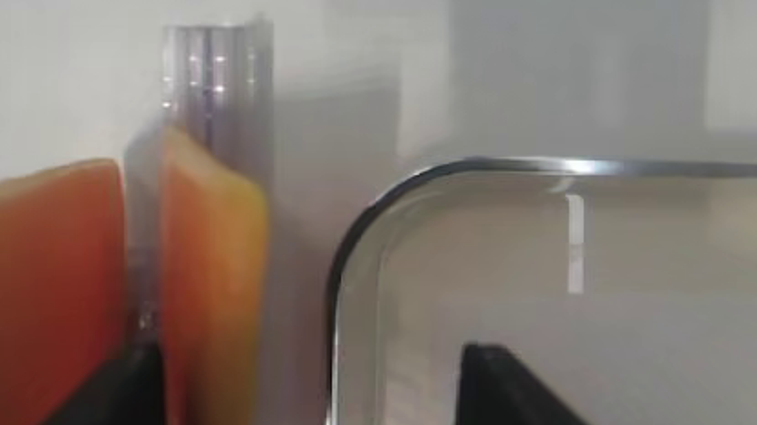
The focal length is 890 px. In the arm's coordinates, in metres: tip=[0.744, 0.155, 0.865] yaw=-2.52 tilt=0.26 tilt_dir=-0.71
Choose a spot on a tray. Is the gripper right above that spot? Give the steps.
Tray: at (349, 256)
Where the gripper would land: (328, 263)
Error right in the picture ≈ 0.005 m
Error up in the picture ≈ 0.002 m
Picture right, in the arm's axes = (cos(yaw), sin(yaw)) = (cos(-2.52), sin(-2.52)) = (-0.813, -0.582)
Picture up, in the arm's axes = (-sin(yaw), cos(yaw)) = (0.582, -0.813)
Move = error right × picture right + error up × picture up = 0.005 × (-0.813, -0.582) + 0.002 × (0.582, -0.813) = (-0.003, -0.005) m
Goal = tip + move = (0.744, 0.155) + (-0.003, -0.005) = (0.741, 0.150) m
Length of the move = √((-0.003)² + (-0.005)²) = 0.006 m
Lined up (within 0.02 m)? 0.006 < 0.02, so yes
